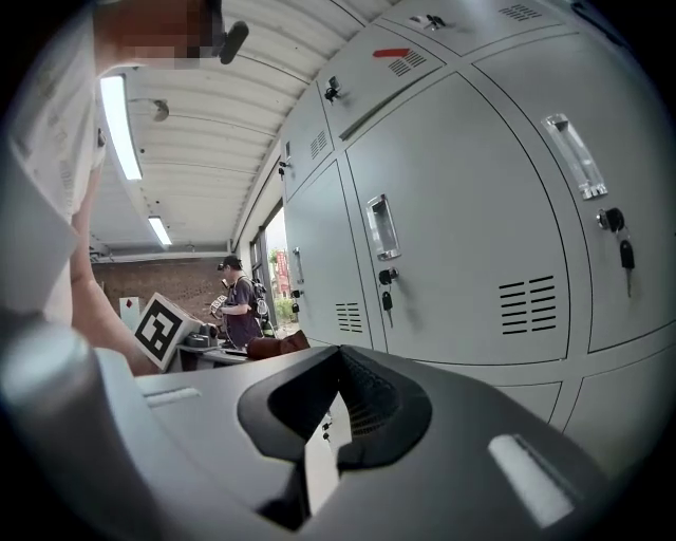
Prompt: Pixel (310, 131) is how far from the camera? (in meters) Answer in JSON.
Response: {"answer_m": 0.402}

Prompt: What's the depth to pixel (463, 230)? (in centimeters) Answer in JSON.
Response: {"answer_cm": 16.7}

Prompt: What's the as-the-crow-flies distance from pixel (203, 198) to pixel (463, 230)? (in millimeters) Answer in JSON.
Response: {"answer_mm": 3213}

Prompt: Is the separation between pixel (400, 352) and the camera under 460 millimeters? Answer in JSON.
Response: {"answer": true}

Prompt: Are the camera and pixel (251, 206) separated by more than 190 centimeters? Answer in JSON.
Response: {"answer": true}

